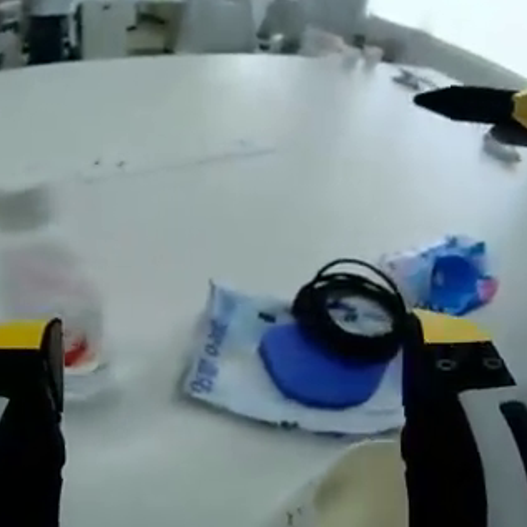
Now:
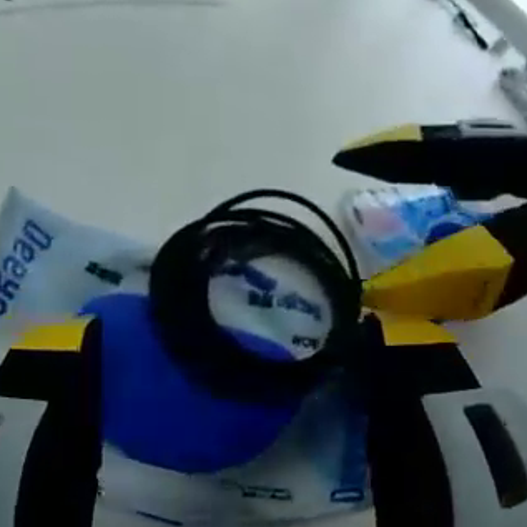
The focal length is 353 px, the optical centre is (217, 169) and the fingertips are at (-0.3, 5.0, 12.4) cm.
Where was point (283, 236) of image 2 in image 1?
[352, 284]
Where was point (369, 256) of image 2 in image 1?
[403, 285]
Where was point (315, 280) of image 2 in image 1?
[377, 303]
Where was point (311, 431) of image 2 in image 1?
[395, 378]
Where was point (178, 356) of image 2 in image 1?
[319, 348]
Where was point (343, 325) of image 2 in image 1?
[398, 320]
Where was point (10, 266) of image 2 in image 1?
[220, 319]
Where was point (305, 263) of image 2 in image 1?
[369, 295]
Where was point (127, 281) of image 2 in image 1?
[279, 319]
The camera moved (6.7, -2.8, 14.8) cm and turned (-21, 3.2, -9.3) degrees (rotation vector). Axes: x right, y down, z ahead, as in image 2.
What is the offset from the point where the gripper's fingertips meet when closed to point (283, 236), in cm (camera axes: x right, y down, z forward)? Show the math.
Match in image 1: (352, 284)
Lens distortion: too large to triangulate
Estimated depth ≈ 19.1 cm
Right of the camera = (x - centre x) × depth / focal length = (283 - 217) × 19.1 / 353 = 3.6 cm
Down from the camera = (y - centre y) × depth / focal length = (236 - 169) × 19.1 / 353 = 3.6 cm
Offset = (right, down, depth) - fingertips = (3.6, 3.6, 19.1) - (-0.3, 5.0, 12.4) = (3.9, -1.4, 6.7) cm
Between the fingers? no
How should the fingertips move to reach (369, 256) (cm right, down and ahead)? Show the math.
Match in image 1: (403, 285)
Lens distortion: too large to triangulate
Estimated depth ≈ 19.9 cm
Right of the camera ≈ 9.4 cm
Down from the camera ≈ 5.4 cm
Offset = (right, down, depth) - fingertips = (9.4, 5.4, 19.9) - (-0.3, 5.0, 12.4) = (9.7, 0.4, 7.5) cm
Between the fingers? no
